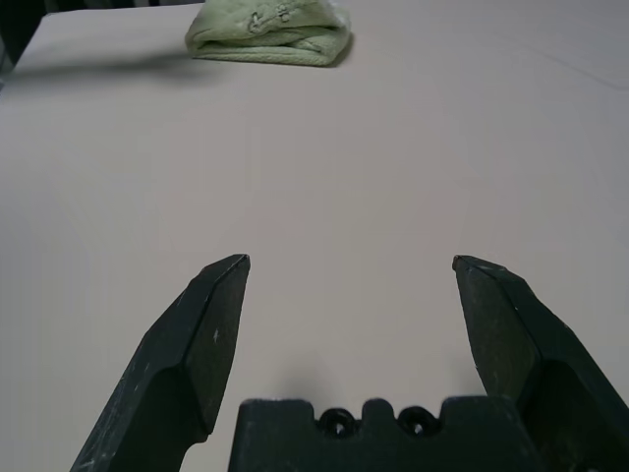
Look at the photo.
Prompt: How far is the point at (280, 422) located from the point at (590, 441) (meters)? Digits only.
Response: 0.053

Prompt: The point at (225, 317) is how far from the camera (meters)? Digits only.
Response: 0.103

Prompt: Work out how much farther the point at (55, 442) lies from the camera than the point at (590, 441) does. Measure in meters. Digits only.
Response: 0.069

